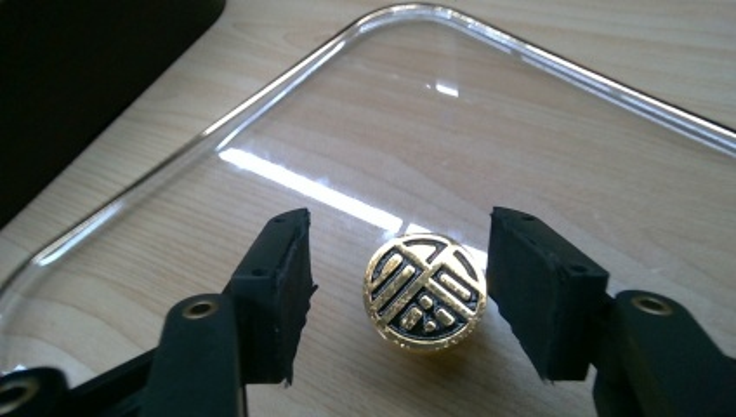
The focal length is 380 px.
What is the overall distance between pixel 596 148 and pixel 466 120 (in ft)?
0.173

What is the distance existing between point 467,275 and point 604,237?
0.075m

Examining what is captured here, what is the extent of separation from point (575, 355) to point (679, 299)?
76 millimetres

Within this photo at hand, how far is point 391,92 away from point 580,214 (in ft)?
0.322

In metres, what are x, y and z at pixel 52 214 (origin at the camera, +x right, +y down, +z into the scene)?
(-0.143, 0.003, 0.171)

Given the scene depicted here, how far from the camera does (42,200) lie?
0.575 ft

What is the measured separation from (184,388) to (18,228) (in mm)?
180

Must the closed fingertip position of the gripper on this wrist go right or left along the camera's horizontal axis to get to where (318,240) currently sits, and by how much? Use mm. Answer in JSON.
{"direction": "left", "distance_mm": 28}

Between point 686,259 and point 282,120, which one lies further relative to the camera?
point 282,120

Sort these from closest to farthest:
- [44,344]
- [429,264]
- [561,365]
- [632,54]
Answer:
1. [561,365]
2. [429,264]
3. [44,344]
4. [632,54]

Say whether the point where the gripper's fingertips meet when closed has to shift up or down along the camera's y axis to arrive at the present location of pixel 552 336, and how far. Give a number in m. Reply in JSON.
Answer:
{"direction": "down", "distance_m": 0.017}

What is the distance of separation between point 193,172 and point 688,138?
0.680 feet

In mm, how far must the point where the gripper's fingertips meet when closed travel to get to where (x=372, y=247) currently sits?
31

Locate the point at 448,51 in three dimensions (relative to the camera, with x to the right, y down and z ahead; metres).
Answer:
(0.041, -0.079, 0.190)

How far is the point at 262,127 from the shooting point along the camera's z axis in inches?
7.10

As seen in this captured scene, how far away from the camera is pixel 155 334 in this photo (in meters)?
0.135

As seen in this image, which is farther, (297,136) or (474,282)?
(297,136)

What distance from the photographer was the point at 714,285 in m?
0.119

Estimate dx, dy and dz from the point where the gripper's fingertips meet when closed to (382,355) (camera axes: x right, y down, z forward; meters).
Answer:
(-0.004, 0.041, 0.010)

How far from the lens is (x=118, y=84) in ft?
0.630

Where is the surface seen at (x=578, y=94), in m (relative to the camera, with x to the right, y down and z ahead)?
(0.093, -0.050, 0.165)

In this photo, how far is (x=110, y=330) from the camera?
0.138 metres

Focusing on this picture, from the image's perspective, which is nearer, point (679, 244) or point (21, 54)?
point (679, 244)

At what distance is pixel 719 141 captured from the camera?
0.473 ft

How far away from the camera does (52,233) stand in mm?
165

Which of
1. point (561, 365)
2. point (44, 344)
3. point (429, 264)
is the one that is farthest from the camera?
point (44, 344)

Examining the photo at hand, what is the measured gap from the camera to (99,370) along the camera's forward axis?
0.430 feet
